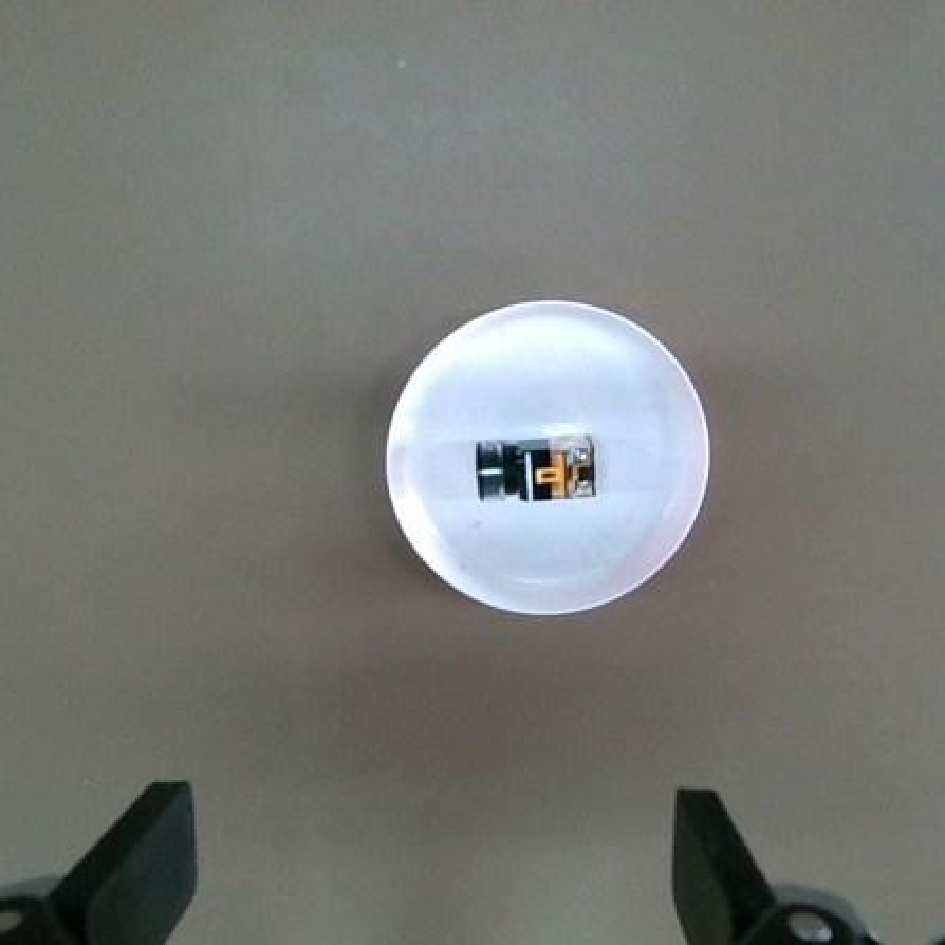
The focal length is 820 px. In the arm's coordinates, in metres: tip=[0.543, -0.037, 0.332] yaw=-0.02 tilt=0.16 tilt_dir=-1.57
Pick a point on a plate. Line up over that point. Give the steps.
Plate: at (548, 368)
Where the gripper would land: (468, 459)
Offset right in the image ≈ 0.047 m
Offset up in the image ≈ 0.053 m
Image right, in the arm's axes = (cos(yaw), sin(yaw)) = (cos(-0.02), sin(-0.02)) = (1.000, -0.020)
Image up, in the arm's axes = (-sin(yaw), cos(yaw)) = (0.020, 1.000)
Move = offset right × image right + offset up × image up = 0.047 × (1.000, -0.020) + 0.053 × (0.020, 1.000) = (0.048, 0.052) m
Target = tip + move = (0.543, -0.037) + (0.048, 0.052) = (0.591, 0.015) m
Distance to move = √(0.048² + 0.052²) = 0.071 m
Already lined up (within 0.02 m)? 0.071 ≥ 0.02, so no
